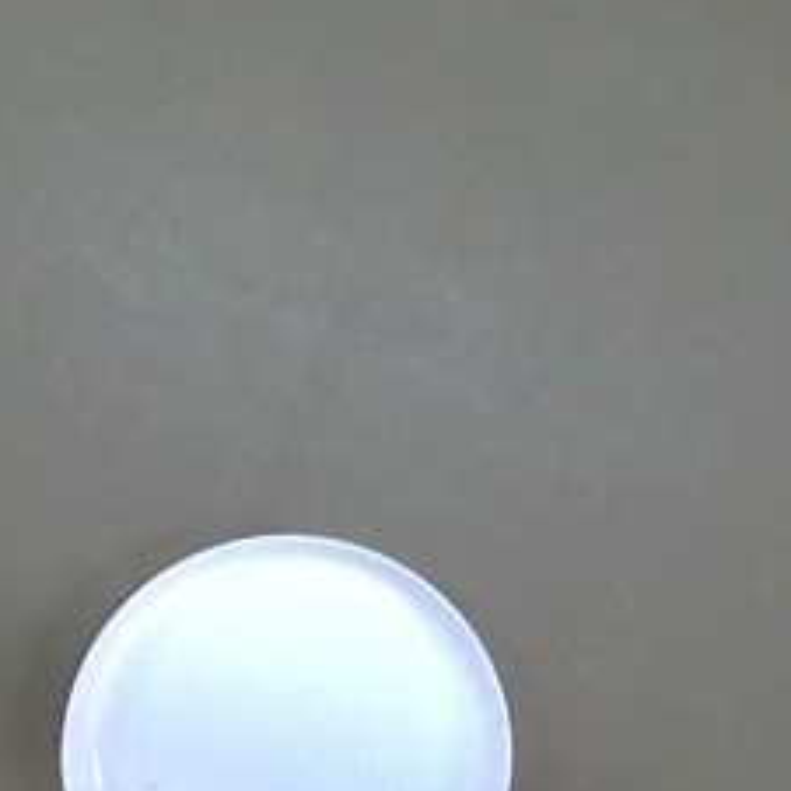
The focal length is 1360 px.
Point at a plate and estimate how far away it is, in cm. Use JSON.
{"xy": [288, 719], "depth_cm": 56.6}
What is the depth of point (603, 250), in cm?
55.9
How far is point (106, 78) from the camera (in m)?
0.55
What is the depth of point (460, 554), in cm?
56.8
